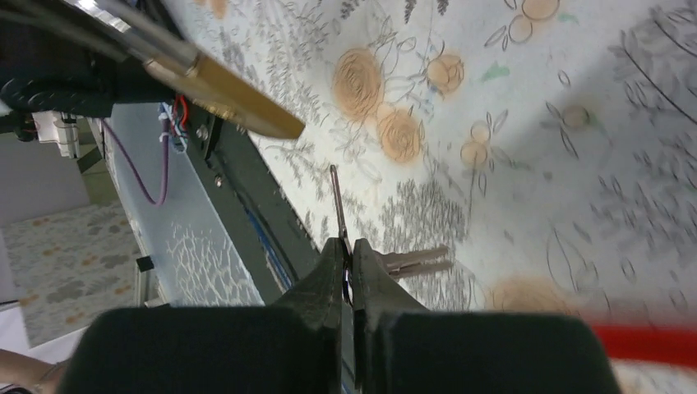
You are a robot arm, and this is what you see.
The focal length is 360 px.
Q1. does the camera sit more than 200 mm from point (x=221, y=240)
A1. Yes

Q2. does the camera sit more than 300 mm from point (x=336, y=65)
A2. No

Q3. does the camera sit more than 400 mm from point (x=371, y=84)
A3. No

